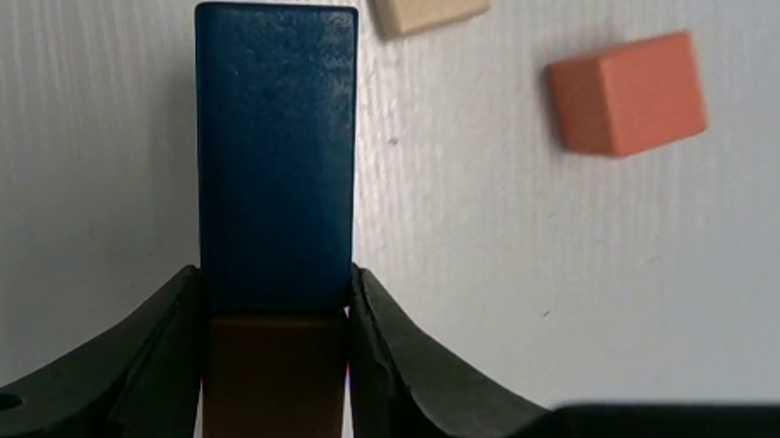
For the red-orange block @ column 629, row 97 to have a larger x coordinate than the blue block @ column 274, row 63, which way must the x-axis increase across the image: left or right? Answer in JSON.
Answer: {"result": "right"}
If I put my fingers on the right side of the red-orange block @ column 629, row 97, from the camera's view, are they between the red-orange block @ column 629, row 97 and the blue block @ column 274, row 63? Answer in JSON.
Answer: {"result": "no"}
